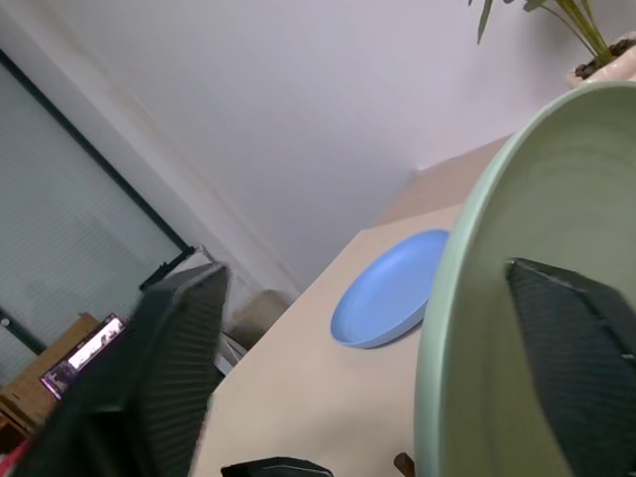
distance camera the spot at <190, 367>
3.0 in
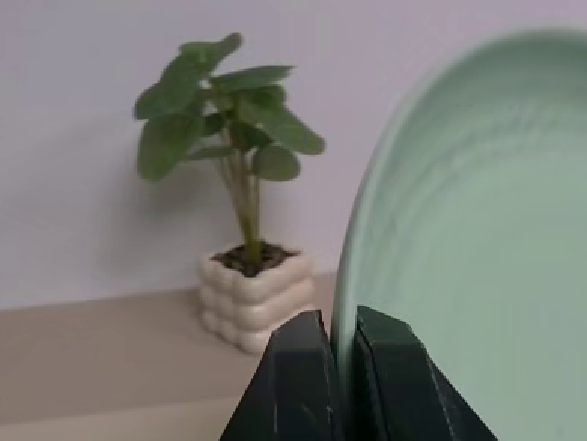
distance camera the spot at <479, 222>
5.6 in
